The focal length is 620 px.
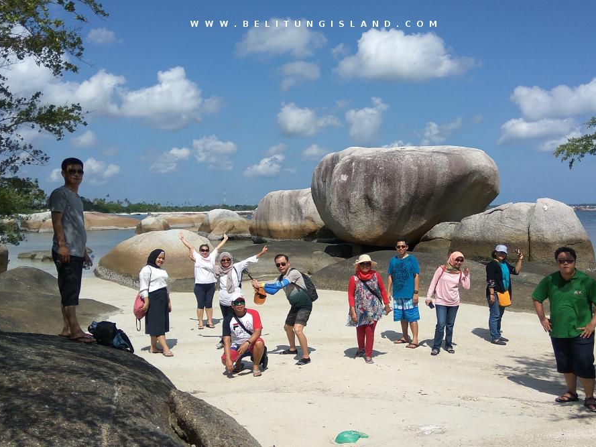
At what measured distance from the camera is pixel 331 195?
19.4m

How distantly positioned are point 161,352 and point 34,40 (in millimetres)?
4488

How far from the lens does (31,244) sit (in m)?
40.4

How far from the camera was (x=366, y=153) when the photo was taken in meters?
19.3

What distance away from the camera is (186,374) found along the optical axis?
762 centimetres

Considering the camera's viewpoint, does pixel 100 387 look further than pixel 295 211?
No

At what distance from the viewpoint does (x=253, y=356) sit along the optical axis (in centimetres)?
743

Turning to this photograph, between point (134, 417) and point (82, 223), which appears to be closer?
point (134, 417)

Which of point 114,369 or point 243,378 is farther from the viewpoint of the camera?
point 243,378

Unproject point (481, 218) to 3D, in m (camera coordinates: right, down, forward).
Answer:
(5.20, -0.15, 17.38)

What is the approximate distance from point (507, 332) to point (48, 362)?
7740 millimetres

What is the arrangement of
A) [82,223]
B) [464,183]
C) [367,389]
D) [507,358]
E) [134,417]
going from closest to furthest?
1. [134,417]
2. [82,223]
3. [367,389]
4. [507,358]
5. [464,183]

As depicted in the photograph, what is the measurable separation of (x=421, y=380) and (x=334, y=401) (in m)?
1.32

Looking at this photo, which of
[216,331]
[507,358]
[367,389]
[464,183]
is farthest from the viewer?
[464,183]

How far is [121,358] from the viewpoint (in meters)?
5.18

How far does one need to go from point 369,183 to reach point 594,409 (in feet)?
42.2

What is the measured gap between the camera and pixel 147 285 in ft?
27.5

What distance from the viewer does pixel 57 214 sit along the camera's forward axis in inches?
213

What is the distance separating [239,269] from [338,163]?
11743 millimetres

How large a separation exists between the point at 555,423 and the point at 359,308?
3064mm

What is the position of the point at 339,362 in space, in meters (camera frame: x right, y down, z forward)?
(0.54, 1.82, 8.07)

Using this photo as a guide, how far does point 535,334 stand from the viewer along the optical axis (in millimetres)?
10025

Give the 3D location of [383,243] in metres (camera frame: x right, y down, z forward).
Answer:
(2.68, 0.63, 19.27)
